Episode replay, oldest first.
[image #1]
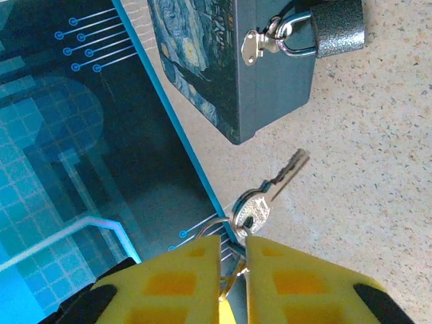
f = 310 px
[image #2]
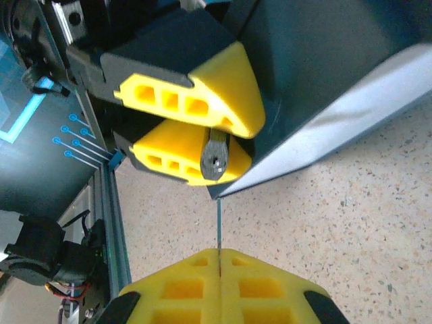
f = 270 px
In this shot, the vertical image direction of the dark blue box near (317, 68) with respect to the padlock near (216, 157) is up.
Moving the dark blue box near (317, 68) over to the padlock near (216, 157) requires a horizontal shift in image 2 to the left.
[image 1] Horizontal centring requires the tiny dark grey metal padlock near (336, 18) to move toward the left.
